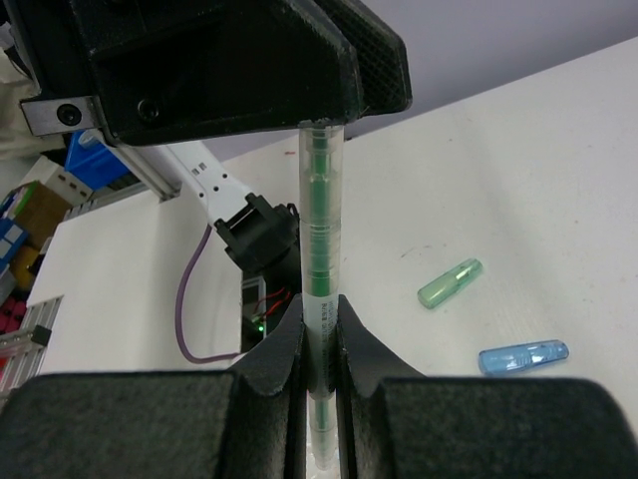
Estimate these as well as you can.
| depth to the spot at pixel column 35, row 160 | 238 centimeters. |
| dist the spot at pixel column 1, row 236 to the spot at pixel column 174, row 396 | 240 centimeters. |
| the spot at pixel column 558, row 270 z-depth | 44 centimeters. |
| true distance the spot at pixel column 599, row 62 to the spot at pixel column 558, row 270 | 37 centimeters. |
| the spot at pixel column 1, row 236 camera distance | 186 centimeters. |
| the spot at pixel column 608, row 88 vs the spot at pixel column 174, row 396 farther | The spot at pixel column 608, row 88. |
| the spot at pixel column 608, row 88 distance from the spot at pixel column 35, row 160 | 287 centimeters. |
